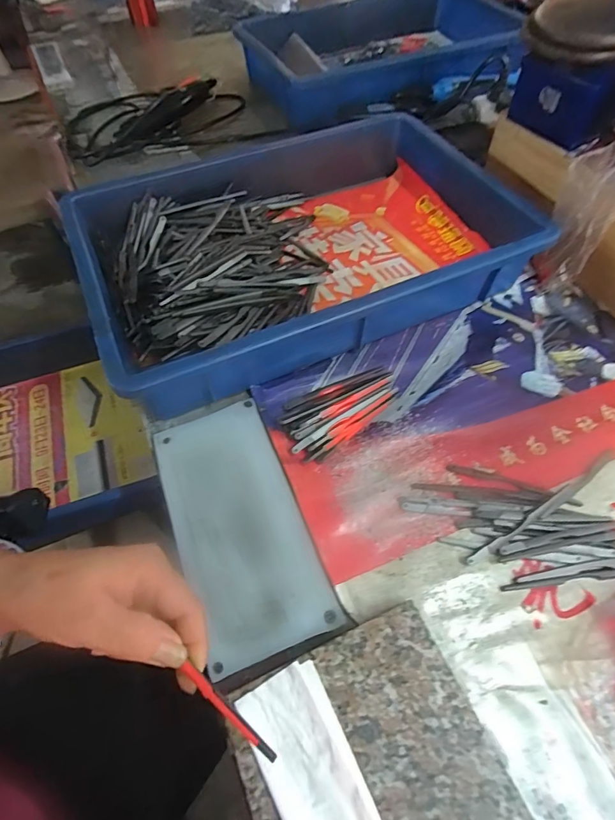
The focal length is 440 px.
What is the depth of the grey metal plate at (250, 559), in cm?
33.7
